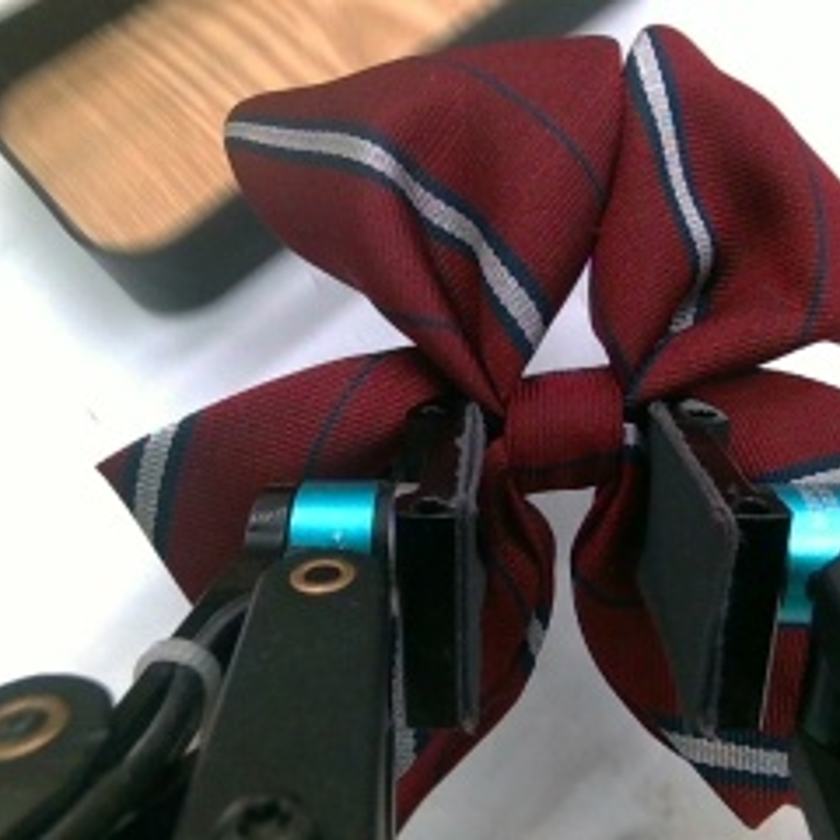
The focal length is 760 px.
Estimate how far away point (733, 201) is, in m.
0.086
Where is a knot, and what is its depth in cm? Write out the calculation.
Pixel: (565, 428)
Endpoints: (505, 436), (623, 424)
Size in the image = √((623 - 505)² + (436 - 424)²) = 119 px
Physical size ≈ 1.4 cm
Distance from the camera = focal length · physical size / size in the image = 760 · 1.4 / 119 = 8.9 cm
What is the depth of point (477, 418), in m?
0.090
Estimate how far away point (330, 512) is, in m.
0.073
